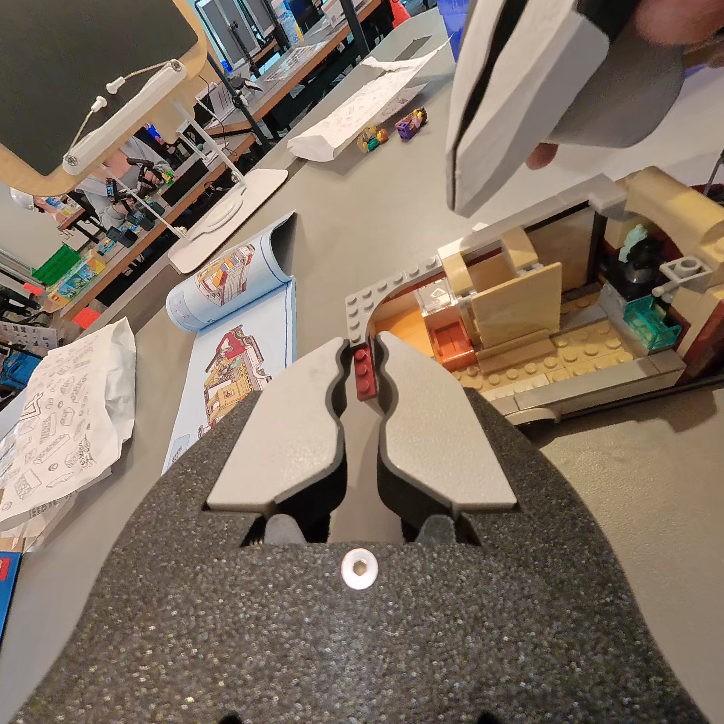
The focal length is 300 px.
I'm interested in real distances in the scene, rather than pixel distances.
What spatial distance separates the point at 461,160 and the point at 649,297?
0.083m

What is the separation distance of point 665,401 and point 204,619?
0.171 metres

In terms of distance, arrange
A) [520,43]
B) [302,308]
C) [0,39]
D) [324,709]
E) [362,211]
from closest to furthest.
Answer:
[324,709]
[520,43]
[302,308]
[362,211]
[0,39]

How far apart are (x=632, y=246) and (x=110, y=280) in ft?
5.896

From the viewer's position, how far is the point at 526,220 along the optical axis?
0.399ft

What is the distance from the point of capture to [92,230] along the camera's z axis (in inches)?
152.11

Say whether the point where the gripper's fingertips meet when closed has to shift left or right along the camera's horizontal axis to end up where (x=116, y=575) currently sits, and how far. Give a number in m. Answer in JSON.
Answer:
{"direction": "left", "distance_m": 0.042}

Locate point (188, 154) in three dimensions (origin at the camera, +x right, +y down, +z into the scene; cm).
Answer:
(-98.4, -117.7, 172.2)

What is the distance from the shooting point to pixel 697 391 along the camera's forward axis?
0.401 ft

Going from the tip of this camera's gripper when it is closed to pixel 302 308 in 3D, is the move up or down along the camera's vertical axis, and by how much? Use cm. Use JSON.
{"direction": "up", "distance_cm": 3.9}

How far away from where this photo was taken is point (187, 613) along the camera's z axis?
0.045 m

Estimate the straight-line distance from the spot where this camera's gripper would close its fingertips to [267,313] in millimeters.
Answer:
173

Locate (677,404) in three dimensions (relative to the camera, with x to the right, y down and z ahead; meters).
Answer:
(0.128, 0.017, 0.123)

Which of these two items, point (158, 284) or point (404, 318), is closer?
point (404, 318)

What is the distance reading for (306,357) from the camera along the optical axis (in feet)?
0.361

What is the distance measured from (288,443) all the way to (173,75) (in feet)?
1.923

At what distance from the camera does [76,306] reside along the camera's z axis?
134.3 cm

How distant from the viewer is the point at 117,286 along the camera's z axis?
151.1cm

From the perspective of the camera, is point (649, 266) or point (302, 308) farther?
point (302, 308)

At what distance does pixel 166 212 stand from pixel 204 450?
177.2 cm

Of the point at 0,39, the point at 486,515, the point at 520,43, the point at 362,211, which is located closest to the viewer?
the point at 486,515

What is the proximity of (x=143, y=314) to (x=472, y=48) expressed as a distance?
1.652 feet

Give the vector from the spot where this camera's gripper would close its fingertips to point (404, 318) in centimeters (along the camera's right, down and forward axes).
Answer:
(2.1, -1.1, 0.3)

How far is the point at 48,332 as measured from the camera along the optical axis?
3152 millimetres

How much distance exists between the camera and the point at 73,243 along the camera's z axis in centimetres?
425.9

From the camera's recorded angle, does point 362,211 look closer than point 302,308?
No

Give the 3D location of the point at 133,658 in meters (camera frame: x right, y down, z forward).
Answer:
(-0.031, 0.040, 0.041)
